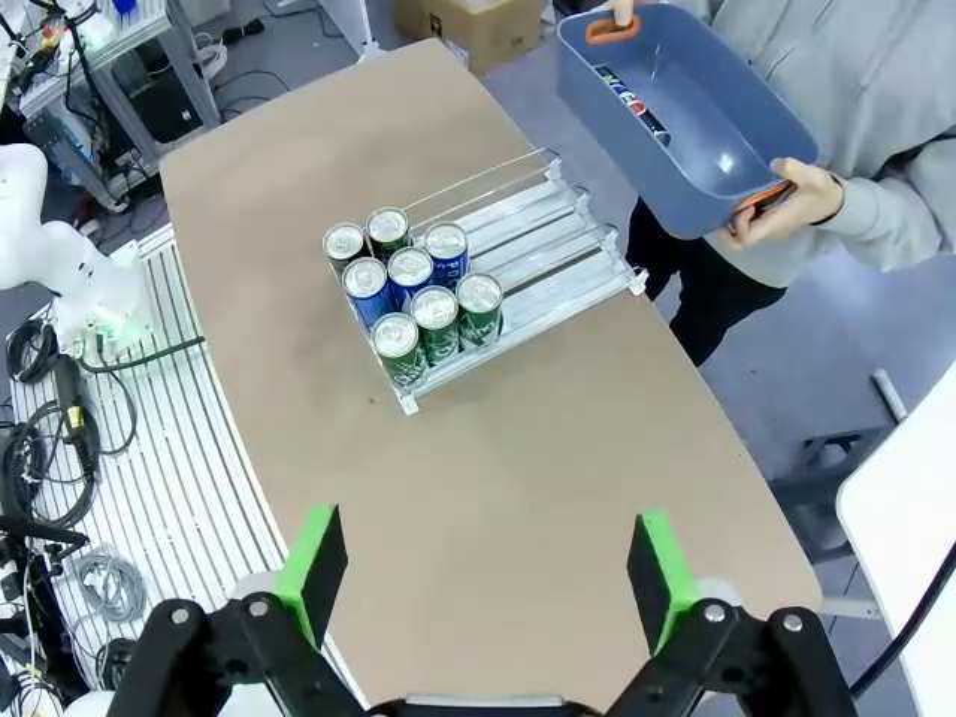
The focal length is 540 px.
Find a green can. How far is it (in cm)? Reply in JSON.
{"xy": [433, 305], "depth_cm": 58.1}
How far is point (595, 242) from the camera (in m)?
0.76
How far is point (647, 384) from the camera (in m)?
0.70
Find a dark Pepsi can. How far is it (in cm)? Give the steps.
Position in the image: (363, 280)
Edges: (351, 300), (386, 282)
Apparent span = sqrt((386 - 351)^2 + (300 - 282)^2) = 39 px
True span: about 4.4 cm
Depth = focal length * true span / apparent span = 540 * 4.4 / 39 = 60.9 cm
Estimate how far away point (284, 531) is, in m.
0.64
